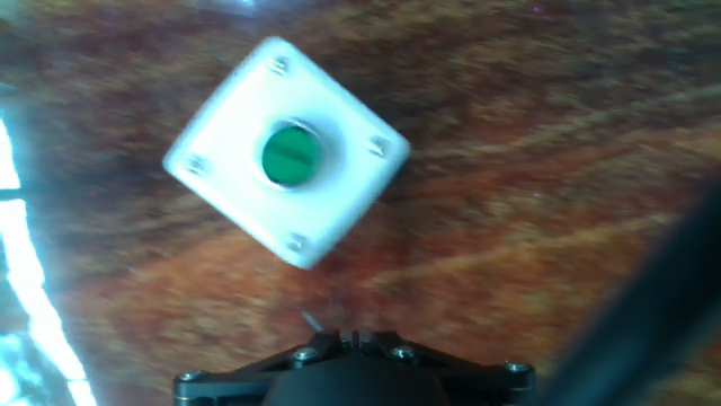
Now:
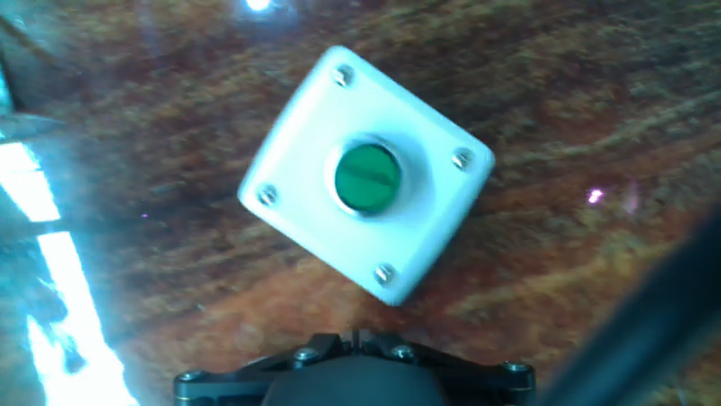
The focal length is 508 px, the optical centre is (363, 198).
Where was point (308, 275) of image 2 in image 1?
[235, 245]
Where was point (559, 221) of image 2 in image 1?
[470, 211]
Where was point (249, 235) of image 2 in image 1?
[182, 204]
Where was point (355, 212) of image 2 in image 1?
[275, 185]
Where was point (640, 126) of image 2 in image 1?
[552, 132]
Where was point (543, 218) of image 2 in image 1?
[457, 207]
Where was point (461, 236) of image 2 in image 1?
[383, 219]
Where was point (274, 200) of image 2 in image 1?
[202, 169]
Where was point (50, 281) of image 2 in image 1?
out of view
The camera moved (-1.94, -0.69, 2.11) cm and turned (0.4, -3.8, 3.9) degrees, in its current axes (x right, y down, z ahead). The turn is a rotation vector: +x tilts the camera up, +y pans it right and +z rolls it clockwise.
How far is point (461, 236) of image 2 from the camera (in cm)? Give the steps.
In image 1: (383, 219)
Lens distortion: small
Without the rotation = (383, 219) rotated by (-0.4, 3.8, -3.9) degrees = (418, 220)
Disparity in x = 418 - 461 = -43 px
Pixels from centre = 418 - 363 = 55 px
Depth = (focal length * move right - pixels from centre * move ahead) / disparity = (508 * (-1.94) - 55 * 2.11) / (-43) = (-985.52 - 116.05) / (-43) = -1101.57 / (-43) = 25.6 cm
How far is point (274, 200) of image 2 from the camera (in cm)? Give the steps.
In image 1: (202, 169)
Lens distortion: small
Without the rotation = (202, 169) rotated by (-0.4, 3.8, -3.9) degrees = (237, 183)
Disparity in x = 237 - 274 = -37 px
Pixels from centre = 237 - 363 = -126 px
Depth = (focal length * move right - pixels from centre * move ahead) / disparity = (508 * (-1.94) - (-126) * 2.11) / (-37) = (-985.52 - (-265.86)) / (-37) = -719.66 / (-37) = 19.5 cm
